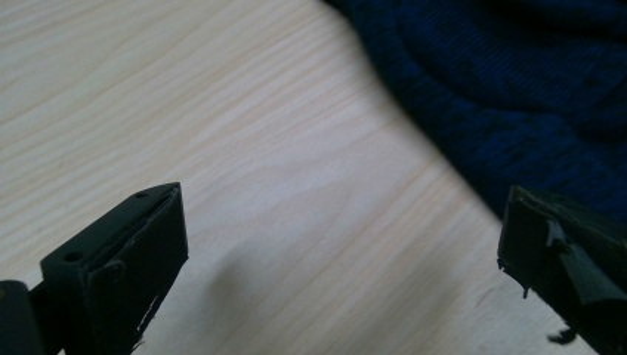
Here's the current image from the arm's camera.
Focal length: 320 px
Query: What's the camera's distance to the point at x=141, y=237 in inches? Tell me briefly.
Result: Roughly 2.6 in.
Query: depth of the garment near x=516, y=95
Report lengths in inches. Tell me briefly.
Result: 5.6 in, roughly.
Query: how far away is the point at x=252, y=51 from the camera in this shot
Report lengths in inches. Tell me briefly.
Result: Depth: 6.3 in.
